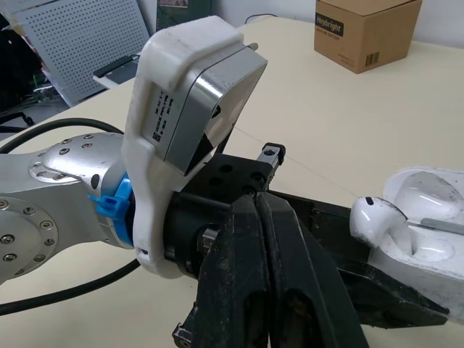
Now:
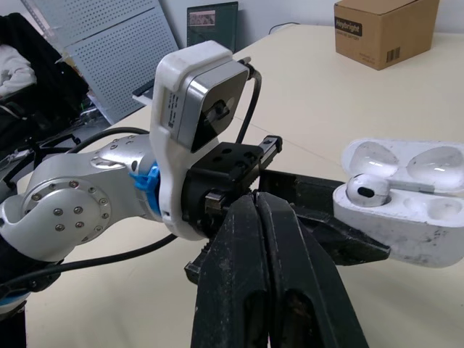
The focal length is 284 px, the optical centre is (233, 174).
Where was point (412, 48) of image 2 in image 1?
[391, 54]
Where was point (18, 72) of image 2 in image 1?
out of view
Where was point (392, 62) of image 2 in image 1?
[370, 67]
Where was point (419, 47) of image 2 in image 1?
[397, 54]
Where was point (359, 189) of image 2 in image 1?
moved
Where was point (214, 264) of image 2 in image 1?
on the gripper
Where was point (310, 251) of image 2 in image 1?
on the gripper
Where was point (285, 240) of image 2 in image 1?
on the gripper
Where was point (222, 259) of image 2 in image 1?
on the gripper
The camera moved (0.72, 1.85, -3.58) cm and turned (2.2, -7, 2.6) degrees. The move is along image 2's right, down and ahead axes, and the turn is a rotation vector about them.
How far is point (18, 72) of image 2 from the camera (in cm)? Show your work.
In image 1: out of view, so can't triangulate
Depth ≈ 134.4 cm
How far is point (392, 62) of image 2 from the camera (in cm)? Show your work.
In image 1: (370, 67)
Lens distortion: small
With the camera's turn undone = (370, 67) rotated by (-2.2, 7, -2.6) degrees = (408, 65)
Parallax in x = 408 - 392 = 16 px
Pixels from centre = 408 - 233 = 175 px
Depth = (focal length * move right - pixels from centre * move ahead) / parallax = (284 * 0.72 - 175 * (-3.58)) / 16 = (204.48 - (-626.5)) / 16 = 830.98 / 16 = 51.9 cm
